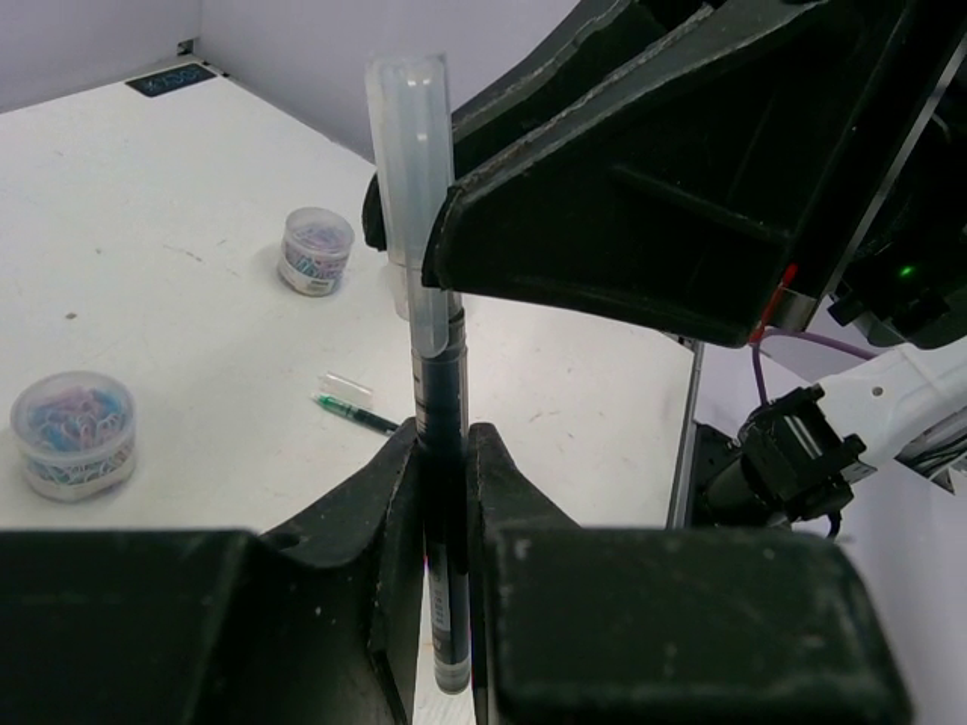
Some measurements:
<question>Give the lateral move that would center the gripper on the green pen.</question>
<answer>106 millimetres left</answer>
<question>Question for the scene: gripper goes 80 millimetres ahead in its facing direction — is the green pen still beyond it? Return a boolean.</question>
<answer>true</answer>
